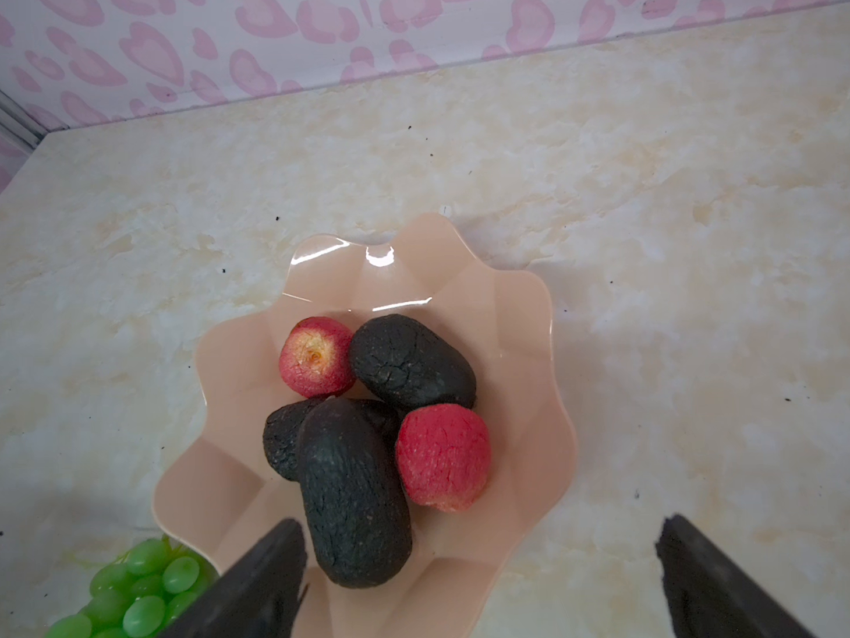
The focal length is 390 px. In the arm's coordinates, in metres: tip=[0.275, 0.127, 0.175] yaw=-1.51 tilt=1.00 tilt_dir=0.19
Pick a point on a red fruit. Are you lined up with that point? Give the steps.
Red fruit: pixel (444, 452)
Going straight down, the gripper lands at: (522, 546)
Offset right in the image: about -0.036 m
Offset up in the image: about 0.040 m
Image right, in the arm's axes = (cos(yaw), sin(yaw)) = (cos(-1.51), sin(-1.51)) = (0.061, -0.998)
Image up, in the arm's axes = (-sin(yaw), cos(yaw)) = (0.998, 0.061)
Move = offset right * image right + offset up * image up = -0.036 * (0.061, -0.998) + 0.040 * (0.998, 0.061) = (0.038, 0.038) m
New position = tip + move = (0.275, 0.127) + (0.038, 0.038) = (0.313, 0.165) m
Length of the move = sqrt(0.038^2 + 0.038^2) = 0.054 m
Lined up (within 0.02 m)? 0.054 >= 0.02, so no
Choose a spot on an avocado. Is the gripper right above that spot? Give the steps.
Avocado: pixel (406, 362)
Going straight down, the gripper lands at: (522, 546)
Offset right in the image: about -0.065 m
Offset up in the image: about 0.094 m
Image right, in the arm's axes = (cos(yaw), sin(yaw)) = (cos(-1.51), sin(-1.51)) = (0.061, -0.998)
Image up, in the arm's axes = (-sin(yaw), cos(yaw)) = (0.998, 0.061)
Move = offset right * image right + offset up * image up = -0.065 * (0.061, -0.998) + 0.094 * (0.998, 0.061) = (0.090, 0.071) m
New position = tip + move = (0.275, 0.127) + (0.090, 0.071) = (0.365, 0.198) m
Length of the move = sqrt(0.090^2 + 0.071^2) = 0.115 m
Lined up (within 0.02 m)? 0.115 >= 0.02, so no
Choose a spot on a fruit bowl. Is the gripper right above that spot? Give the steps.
Fruit bowl: pixel (223, 498)
Going straight down, the gripper lands at: (522, 546)
Offset right in the image: about -0.182 m
Offset up in the image: about 0.026 m
Image right, in the arm's axes = (cos(yaw), sin(yaw)) = (cos(-1.51), sin(-1.51)) = (0.061, -0.998)
Image up, in the arm's axes = (-sin(yaw), cos(yaw)) = (0.998, 0.061)
Move = offset right * image right + offset up * image up = -0.182 * (0.061, -0.998) + 0.026 * (0.998, 0.061) = (0.015, 0.183) m
New position = tip + move = (0.275, 0.127) + (0.015, 0.183) = (0.290, 0.310) m
Length of the move = sqrt(0.015^2 + 0.183^2) = 0.184 m
Lined up (within 0.02 m)? 0.184 >= 0.02, so no
